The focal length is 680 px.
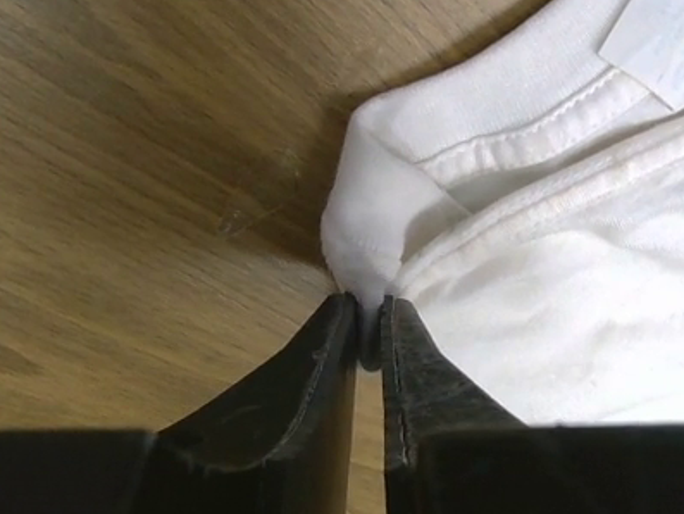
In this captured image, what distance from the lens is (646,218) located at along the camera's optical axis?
0.16 metres

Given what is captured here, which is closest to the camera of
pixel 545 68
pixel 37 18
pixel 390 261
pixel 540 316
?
pixel 37 18

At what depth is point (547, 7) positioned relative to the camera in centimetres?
13.0

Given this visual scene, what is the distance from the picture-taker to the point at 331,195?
0.15 metres

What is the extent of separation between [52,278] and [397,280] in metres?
0.07

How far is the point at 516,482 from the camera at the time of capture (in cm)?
3.3

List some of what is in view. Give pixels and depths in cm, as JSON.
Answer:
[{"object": "collar", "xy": [529, 137], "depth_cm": 14.5}]

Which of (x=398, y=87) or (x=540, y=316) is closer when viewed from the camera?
(x=398, y=87)

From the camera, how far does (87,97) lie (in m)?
0.12

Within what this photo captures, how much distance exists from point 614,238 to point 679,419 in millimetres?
96

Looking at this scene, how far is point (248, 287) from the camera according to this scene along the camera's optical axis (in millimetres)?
158

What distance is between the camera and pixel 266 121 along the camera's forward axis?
13.5 cm

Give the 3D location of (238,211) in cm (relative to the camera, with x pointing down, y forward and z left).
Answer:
(-1.0, 14.5, 2.2)

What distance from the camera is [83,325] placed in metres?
0.15

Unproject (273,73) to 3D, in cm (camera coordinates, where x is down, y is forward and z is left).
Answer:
(-3.5, 12.9, 1.3)

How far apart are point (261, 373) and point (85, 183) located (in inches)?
2.37

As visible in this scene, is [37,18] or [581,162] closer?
[37,18]

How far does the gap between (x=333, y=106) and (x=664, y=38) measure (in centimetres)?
7.1
